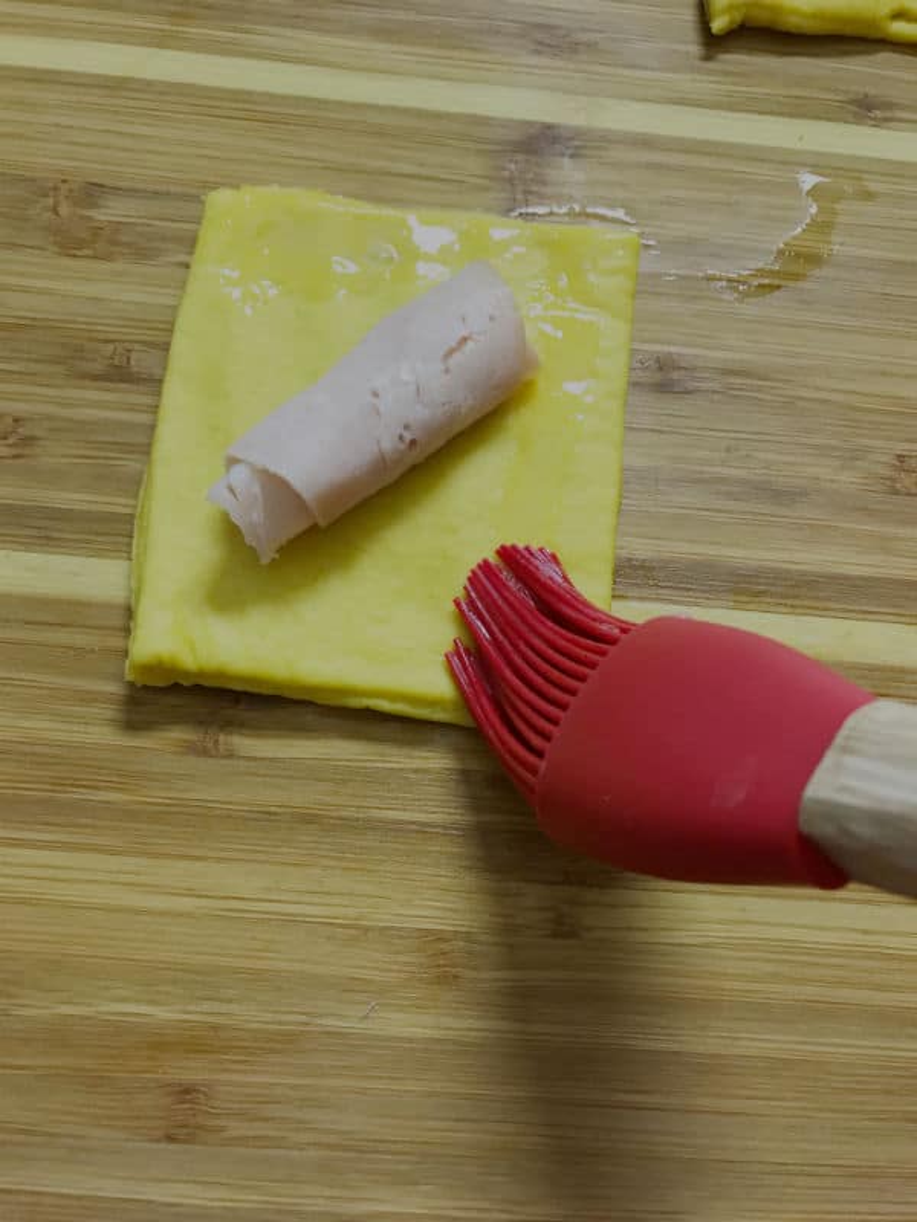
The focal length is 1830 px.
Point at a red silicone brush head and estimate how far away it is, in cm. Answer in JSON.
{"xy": [648, 727], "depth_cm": 29.6}
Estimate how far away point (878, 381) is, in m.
0.363
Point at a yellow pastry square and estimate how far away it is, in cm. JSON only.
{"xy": [416, 523], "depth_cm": 34.3}
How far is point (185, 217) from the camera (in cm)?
36.6
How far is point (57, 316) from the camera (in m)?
0.358
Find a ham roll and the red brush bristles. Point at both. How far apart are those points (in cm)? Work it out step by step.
Ham roll: pixel (376, 410), depth ≈ 33.0 cm
Red brush bristles: pixel (528, 653), depth ≈ 32.3 cm
Gap across the image ≈ 5.1 cm
Depth gap = 33.0 - 32.3 = 0.7 cm
Straight-line distance = sqrt(gap across the image^2 + depth gap^2) = sqrt(5.1^2 + 0.7^2) = 5.1 cm
